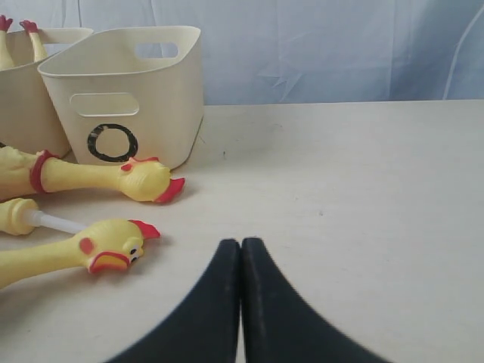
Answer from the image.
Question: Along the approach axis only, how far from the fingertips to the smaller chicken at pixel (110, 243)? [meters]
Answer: The smaller chicken at pixel (110, 243) is 0.195 meters ahead.

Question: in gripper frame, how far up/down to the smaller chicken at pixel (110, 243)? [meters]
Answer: In the tool frame, the vertical correction needed to align with the smaller chicken at pixel (110, 243) is 0.113 meters down.

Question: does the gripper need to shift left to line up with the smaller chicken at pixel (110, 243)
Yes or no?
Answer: yes

